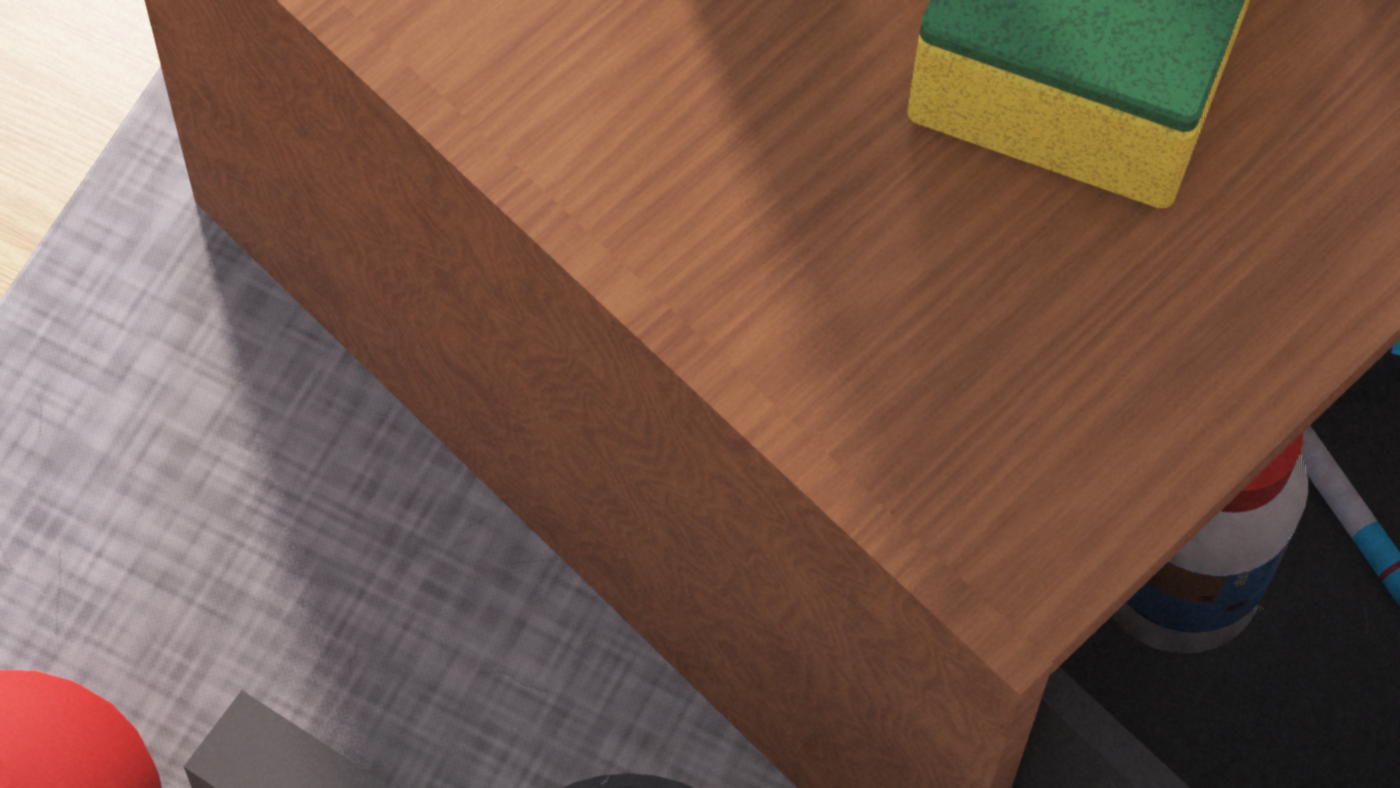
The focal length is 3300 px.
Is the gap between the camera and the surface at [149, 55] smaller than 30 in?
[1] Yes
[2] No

2

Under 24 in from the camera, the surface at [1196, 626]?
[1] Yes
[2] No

2

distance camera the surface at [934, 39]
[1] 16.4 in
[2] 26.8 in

2

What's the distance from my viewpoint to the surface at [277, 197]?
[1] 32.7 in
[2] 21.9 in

1

